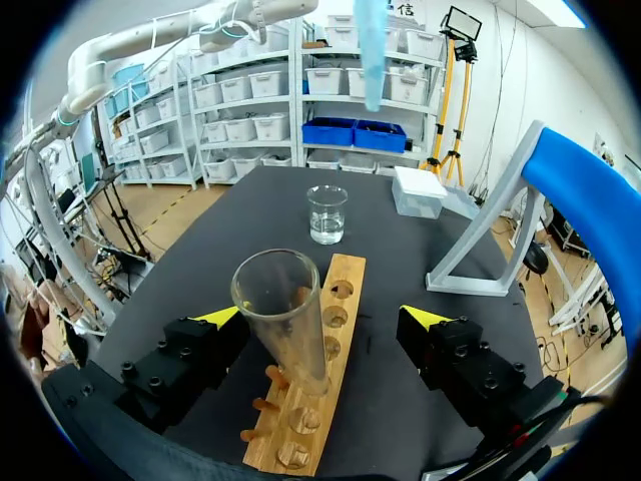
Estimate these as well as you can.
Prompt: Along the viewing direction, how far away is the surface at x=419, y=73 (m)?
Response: 1.045 m

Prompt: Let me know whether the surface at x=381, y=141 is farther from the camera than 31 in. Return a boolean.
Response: true

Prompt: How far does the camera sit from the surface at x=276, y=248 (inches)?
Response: 14.1 in

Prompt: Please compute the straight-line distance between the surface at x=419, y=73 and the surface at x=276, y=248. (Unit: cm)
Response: 151.9 cm

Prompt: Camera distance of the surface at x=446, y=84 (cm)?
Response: 105.0 cm

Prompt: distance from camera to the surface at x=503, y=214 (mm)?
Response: 1899 mm

